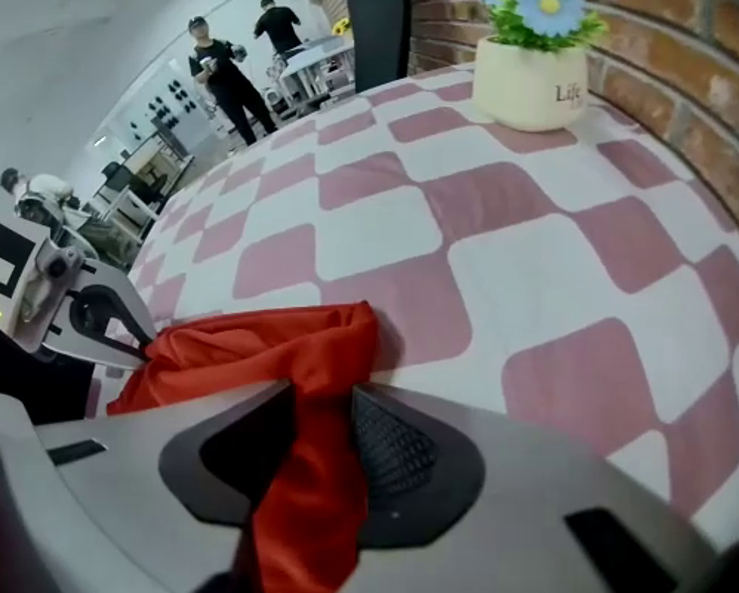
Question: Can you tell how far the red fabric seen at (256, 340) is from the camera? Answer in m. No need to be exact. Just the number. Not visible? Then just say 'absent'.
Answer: 0.13

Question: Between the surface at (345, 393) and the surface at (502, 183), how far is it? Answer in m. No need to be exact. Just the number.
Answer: 0.17

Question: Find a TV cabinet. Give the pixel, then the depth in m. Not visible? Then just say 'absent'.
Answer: absent

